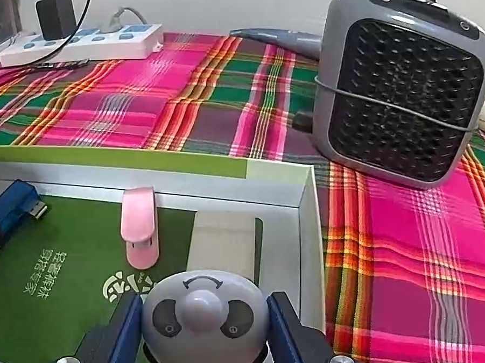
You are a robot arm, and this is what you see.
- longest dimension the pink clip at <140, 228>
Answer in cm.
= 4.6
- The grey fan heater at <402, 83> and the grey panda-faced round gadget at <204, 325>: which of them is farther from the lens?
= grey fan heater
- Where along the depth axis is the open shallow box at <311, 201>, counting from the camera? Answer in cm.
= 16.9
